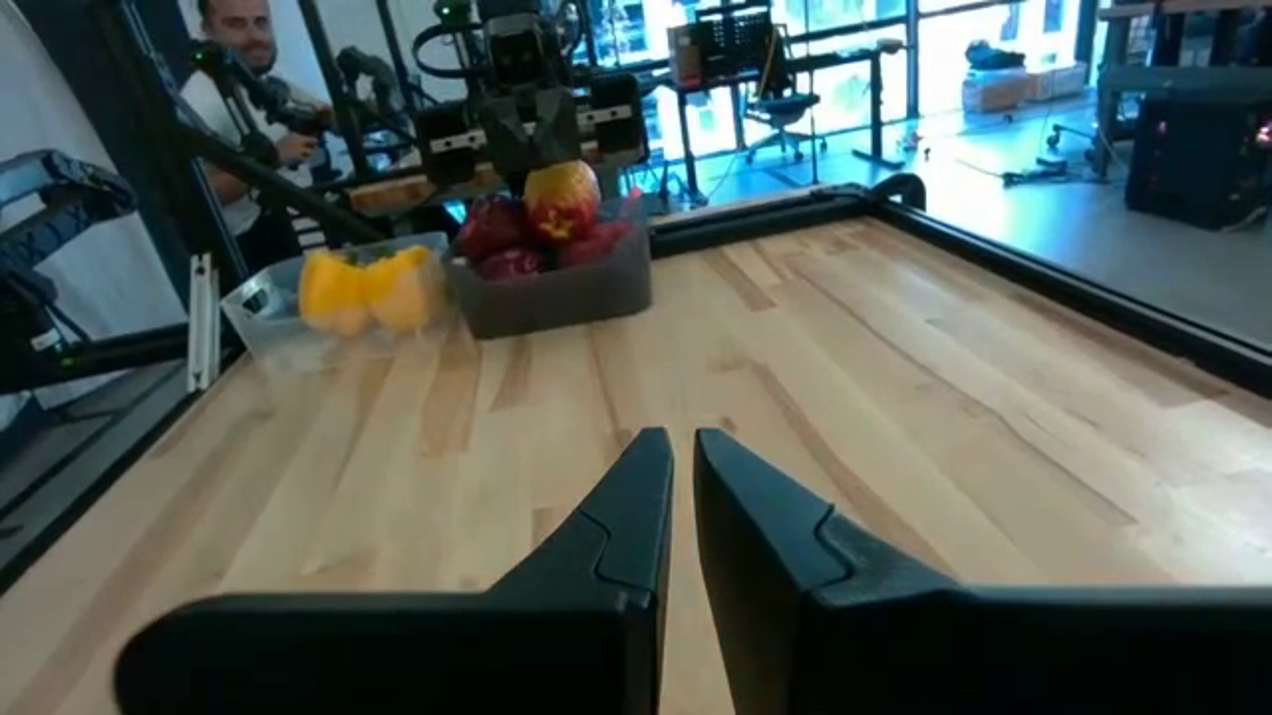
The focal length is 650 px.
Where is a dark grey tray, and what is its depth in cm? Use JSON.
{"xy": [599, 290], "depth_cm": 60.0}
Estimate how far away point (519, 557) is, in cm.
34.0
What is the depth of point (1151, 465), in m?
0.326
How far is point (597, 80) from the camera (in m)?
0.524
